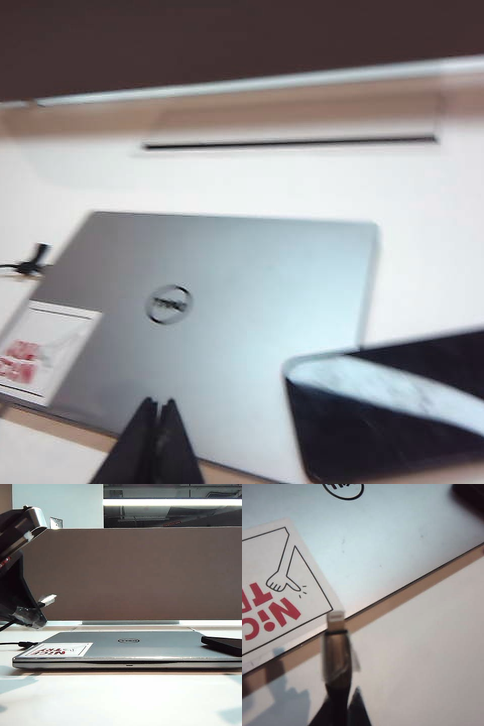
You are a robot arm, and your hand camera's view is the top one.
Moving forward 300 millimeters along where it's aimed, does the hand stay short of the phone @ [410, 410]? Answer yes or no.
=> No.
